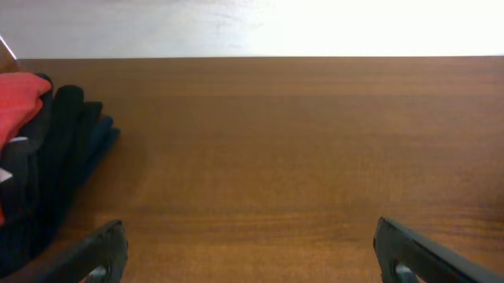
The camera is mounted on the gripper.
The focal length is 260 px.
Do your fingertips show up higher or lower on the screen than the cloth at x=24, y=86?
Lower.
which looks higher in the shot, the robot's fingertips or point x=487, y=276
The robot's fingertips.
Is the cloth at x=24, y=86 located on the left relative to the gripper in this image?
Yes.
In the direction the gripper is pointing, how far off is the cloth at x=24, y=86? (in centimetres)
23.0 cm.
